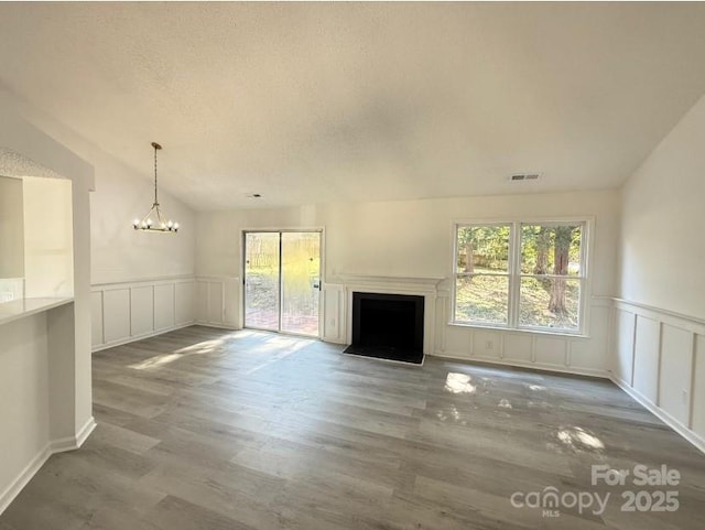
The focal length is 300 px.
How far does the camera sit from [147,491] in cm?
189

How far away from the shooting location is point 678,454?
2340 mm

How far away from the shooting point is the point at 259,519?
1.71 metres

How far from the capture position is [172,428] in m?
2.57

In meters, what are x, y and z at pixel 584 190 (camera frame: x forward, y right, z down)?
(3.87, 3.00, -0.97)

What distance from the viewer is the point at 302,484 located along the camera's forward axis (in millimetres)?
1971

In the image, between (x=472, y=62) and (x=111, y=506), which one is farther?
(x=472, y=62)

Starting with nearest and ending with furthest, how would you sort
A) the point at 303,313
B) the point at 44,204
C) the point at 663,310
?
the point at 44,204 → the point at 663,310 → the point at 303,313

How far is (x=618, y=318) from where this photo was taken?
3.71m

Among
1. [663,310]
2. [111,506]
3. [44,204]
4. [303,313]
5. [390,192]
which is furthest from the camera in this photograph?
[303,313]

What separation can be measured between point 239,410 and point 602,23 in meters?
4.13

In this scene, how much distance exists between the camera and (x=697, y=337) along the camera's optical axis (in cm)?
252

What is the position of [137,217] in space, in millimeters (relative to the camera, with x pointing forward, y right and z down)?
(5004, -3607, -793)

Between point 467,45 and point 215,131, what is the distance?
2740 mm

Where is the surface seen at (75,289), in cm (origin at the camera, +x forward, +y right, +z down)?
(226, -210, 18)

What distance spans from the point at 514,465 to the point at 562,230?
10.5 ft

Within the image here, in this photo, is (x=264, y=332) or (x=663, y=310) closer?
(x=663, y=310)

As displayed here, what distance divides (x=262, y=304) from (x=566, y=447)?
5028 millimetres

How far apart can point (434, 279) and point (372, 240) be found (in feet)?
3.84

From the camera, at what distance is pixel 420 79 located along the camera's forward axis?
2.50 metres

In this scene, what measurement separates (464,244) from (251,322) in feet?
14.0

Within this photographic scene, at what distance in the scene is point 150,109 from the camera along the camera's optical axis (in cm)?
319

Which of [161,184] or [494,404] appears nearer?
[494,404]
